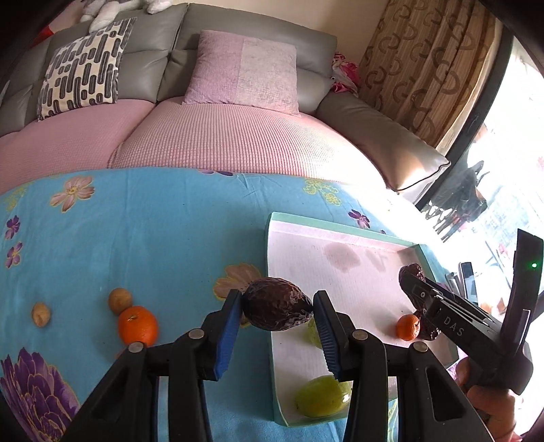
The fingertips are 8.1 centimetres off the tabletop.
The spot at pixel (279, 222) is 1.8 centimetres above the tabletop.
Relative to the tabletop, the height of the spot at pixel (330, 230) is 1.8 centimetres.
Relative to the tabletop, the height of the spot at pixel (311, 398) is 3.5 centimetres.
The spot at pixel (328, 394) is 3.9 centimetres above the tabletop.
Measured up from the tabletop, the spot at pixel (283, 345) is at 0.0 centimetres.
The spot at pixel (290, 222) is 2.0 centimetres above the tabletop.
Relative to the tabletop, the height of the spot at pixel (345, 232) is 1.9 centimetres.
